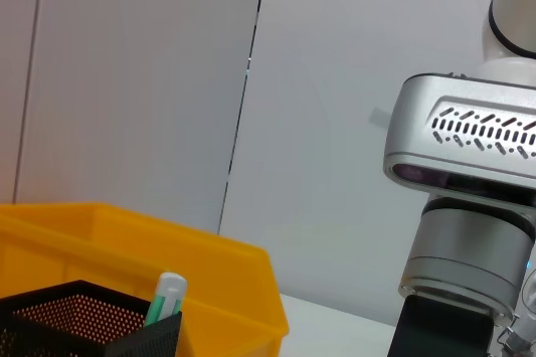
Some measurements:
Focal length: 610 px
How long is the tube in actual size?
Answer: 1.0 inches
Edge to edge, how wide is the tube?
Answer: 0.6 inches
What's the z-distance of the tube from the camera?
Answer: 13.0 inches
